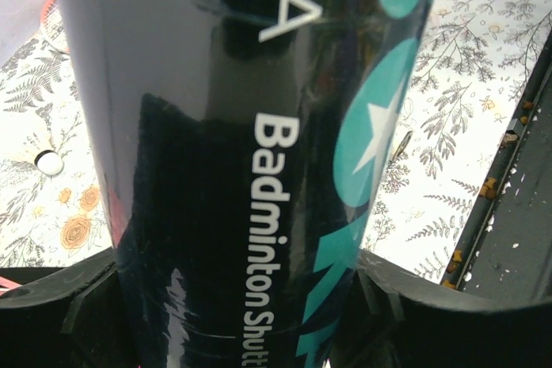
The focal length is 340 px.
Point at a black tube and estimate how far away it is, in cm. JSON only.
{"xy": [240, 161], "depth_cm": 5.3}
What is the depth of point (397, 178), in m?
0.303
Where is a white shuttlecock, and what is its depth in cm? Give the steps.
Location: (18, 135)
Edges: (17, 161), (34, 114)
Size in pixels = √((34 − 17)² + (161 − 114)²) = 50 px
Actual size ≈ 6.2 cm
Distance = focal length × actual size / size in pixels = 340 × 6.2 / 50 = 42.2 cm
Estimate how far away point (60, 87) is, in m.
0.499
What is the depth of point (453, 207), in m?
0.280
